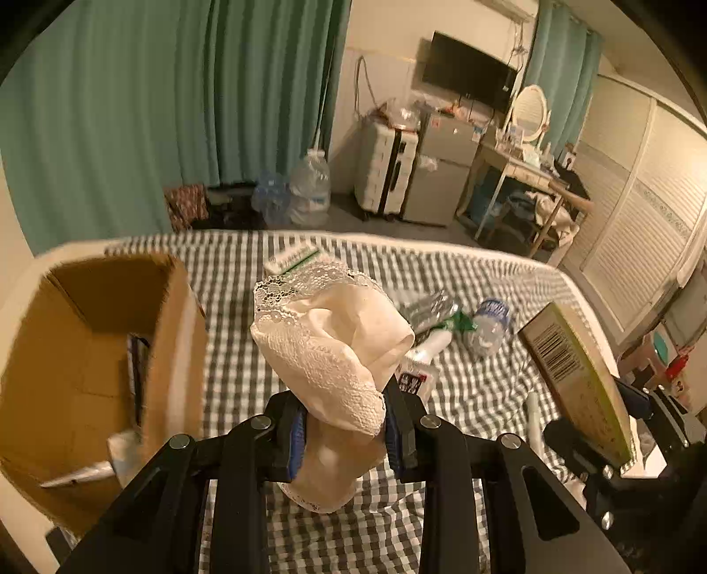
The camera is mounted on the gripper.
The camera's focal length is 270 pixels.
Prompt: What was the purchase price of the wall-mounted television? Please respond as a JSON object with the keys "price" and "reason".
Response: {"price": null, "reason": "The purchase price cannot be determined from the photo."}

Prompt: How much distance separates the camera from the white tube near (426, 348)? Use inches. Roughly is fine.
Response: 13 in

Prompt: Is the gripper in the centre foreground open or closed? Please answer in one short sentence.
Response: The gripper is closed on a bunched cloth, which keeps its jaws apart.

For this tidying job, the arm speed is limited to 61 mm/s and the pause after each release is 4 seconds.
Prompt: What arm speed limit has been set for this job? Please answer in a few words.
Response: 61 mm/s

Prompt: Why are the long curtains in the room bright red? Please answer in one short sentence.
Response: The curtains are not bright red; they are a teal-green colour.

